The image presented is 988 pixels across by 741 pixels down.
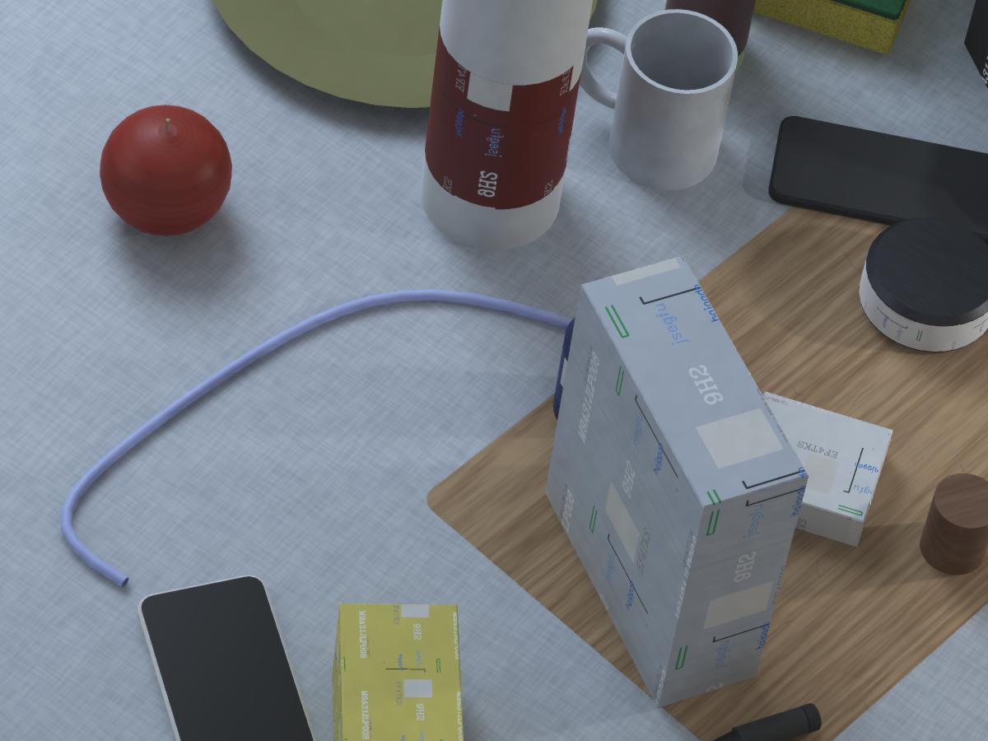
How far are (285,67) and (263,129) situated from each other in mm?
44

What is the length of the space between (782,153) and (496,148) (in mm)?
227

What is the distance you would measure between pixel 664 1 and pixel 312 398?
0.406m

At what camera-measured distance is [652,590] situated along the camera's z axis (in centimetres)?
221.1

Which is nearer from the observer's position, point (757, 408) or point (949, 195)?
point (757, 408)

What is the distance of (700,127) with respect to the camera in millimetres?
2451

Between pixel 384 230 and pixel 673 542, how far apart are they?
0.385 m

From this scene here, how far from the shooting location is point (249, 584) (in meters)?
2.275

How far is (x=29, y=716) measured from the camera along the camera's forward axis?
221.7 centimetres

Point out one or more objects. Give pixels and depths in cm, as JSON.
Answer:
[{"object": "mug", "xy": [667, 96], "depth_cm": 242.5}, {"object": "can", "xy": [927, 285], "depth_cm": 242.0}]

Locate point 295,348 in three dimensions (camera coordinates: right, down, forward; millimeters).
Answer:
(-120, -13, 2391)

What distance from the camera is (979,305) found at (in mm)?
2414

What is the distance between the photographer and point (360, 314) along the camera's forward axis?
241.1 cm

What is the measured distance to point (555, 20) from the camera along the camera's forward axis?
2290mm

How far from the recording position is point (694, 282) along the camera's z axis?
7.191 ft

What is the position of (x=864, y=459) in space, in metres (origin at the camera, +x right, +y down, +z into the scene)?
(0.220, 0.053, 2.346)

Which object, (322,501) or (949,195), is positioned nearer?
(322,501)

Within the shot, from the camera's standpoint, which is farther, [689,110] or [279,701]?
[689,110]
